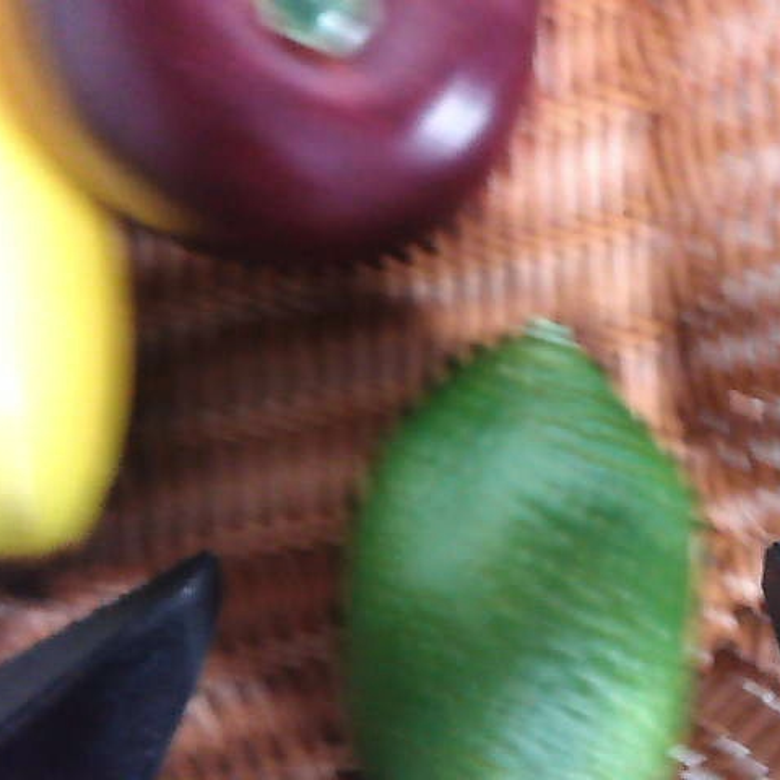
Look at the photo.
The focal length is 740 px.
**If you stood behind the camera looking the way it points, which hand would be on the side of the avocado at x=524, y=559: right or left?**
Right

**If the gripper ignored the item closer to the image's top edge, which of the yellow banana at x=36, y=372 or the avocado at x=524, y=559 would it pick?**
The avocado

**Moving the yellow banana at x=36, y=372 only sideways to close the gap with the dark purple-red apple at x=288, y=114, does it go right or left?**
Right

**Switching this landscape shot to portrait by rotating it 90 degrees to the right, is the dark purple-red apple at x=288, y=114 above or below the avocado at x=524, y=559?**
Above

